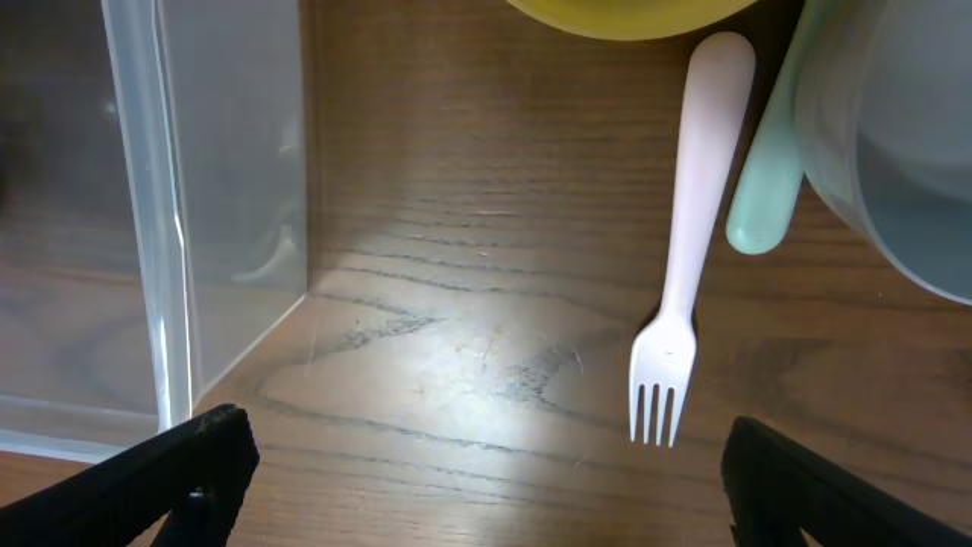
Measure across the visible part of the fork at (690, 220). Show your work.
Real span ≈ 16.7 cm
Edge pixels: (646, 442), (728, 32)
Apparent span = √((728 − 646)² + (442 − 32)²) = 418 px
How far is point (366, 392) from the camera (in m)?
0.236
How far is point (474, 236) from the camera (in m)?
0.205
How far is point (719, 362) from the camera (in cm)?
20.6
